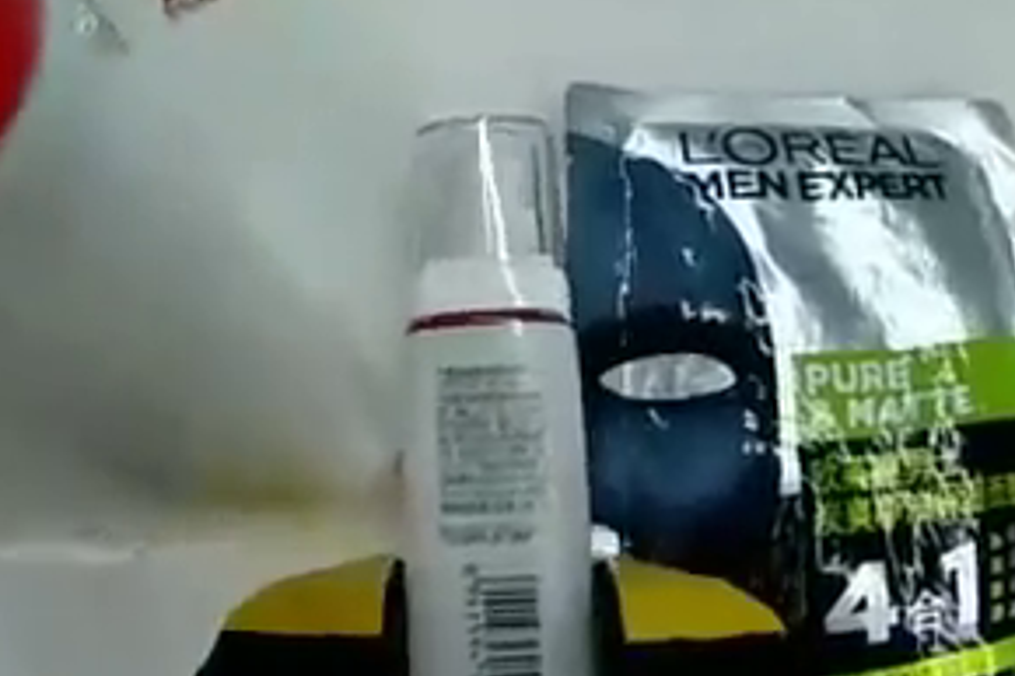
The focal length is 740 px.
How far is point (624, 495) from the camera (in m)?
0.128
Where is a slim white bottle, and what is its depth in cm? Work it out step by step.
Location: (495, 450)
Edges: (406, 473), (581, 466)
Size in the image = sqrt((581 - 406)^2 + (473 - 466)^2) = 175 px
Actual size ≈ 2.6 cm
Depth = focal length * actual size / size in the image = 740 * 2.6 / 175 = 11.0 cm
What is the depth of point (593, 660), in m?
0.094
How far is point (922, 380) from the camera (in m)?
0.131
